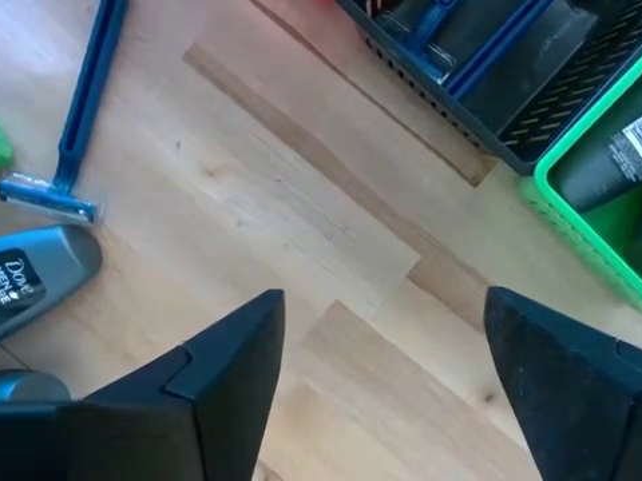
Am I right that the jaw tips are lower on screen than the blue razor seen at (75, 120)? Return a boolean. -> true
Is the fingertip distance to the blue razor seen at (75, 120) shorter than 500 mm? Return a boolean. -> true
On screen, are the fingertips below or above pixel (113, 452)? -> above
